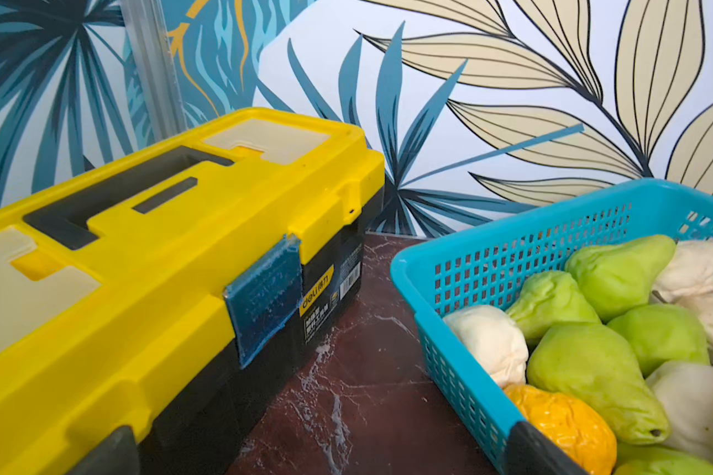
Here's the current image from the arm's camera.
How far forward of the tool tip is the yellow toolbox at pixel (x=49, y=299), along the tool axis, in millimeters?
76 mm.
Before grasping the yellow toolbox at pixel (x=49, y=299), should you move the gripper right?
No
